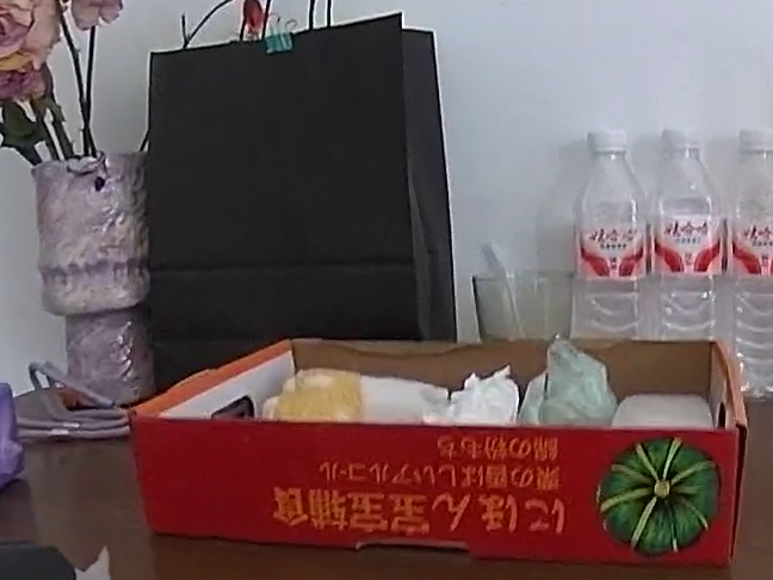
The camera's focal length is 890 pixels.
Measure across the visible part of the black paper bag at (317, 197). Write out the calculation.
Actual span ≈ 26.6 cm
Opposite edges: (149, 213), (446, 185)
Span in the image = √((446 - 149)² + (213 - 185)²) = 298 px
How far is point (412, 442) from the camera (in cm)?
43.7
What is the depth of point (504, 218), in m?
0.787
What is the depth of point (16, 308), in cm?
95.1
